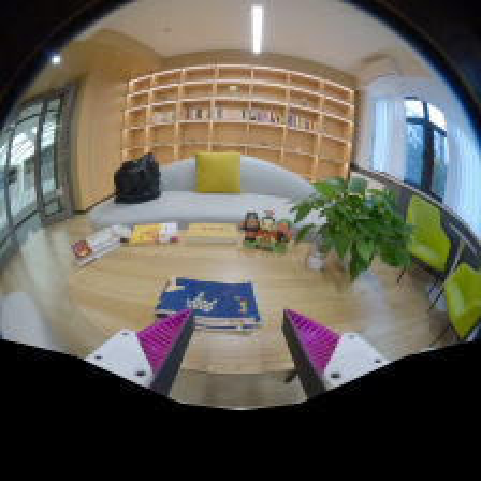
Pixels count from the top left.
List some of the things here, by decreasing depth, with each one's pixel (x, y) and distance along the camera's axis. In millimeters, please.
wooden bookshelf: [301, 123]; 2525 mm
gray sofa: [267, 185]; 1653 mm
yellow pillow: [215, 172]; 1493 mm
black bag: [136, 181]; 1127 mm
yellow book: [196, 232]; 740 mm
yellow book: [162, 232]; 731 mm
colorful figurine: [250, 224]; 711 mm
colorful figurine: [282, 235]; 702 mm
colorful figurine: [267, 224]; 698 mm
red and white book: [104, 241]; 593 mm
green potted plant: [361, 222]; 455 mm
blue book: [213, 303]; 455 mm

